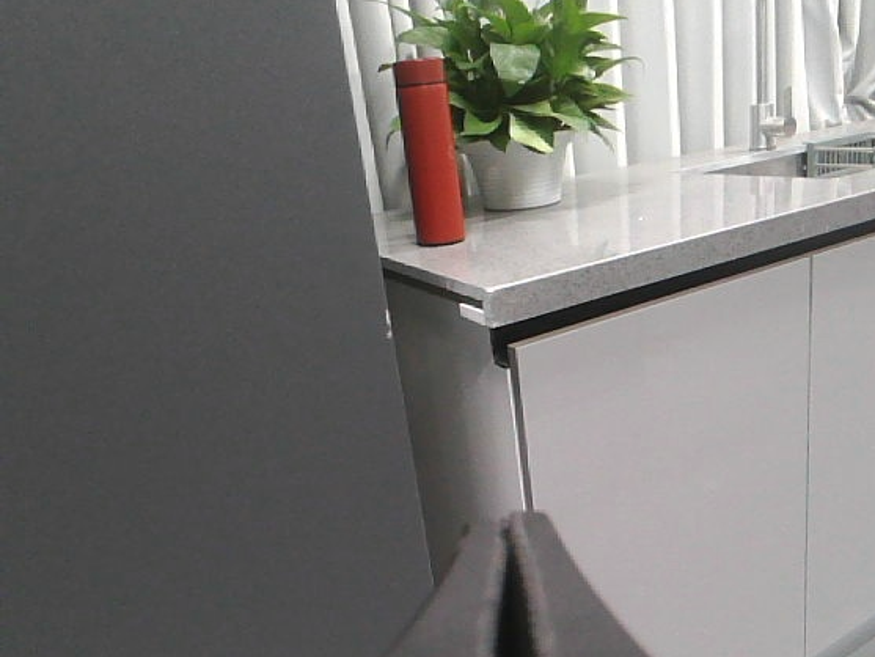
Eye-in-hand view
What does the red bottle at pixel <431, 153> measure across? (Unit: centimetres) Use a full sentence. For the red bottle at pixel <431, 153>, the width is 6.3 cm.
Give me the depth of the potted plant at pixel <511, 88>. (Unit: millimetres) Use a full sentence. Measured from the camera, the potted plant at pixel <511, 88> is 1093 mm away.
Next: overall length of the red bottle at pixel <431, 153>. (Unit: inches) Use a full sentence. Taking its longest dimension, the red bottle at pixel <431, 153> measures about 9.1 in.
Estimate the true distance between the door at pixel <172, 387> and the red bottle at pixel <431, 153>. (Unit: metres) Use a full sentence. The distance from the door at pixel <172, 387> to the red bottle at pixel <431, 153> is 0.534 m.
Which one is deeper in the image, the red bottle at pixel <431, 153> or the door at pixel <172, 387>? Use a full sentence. Of the door at pixel <172, 387> and the red bottle at pixel <431, 153>, the more remote from the camera is the red bottle.
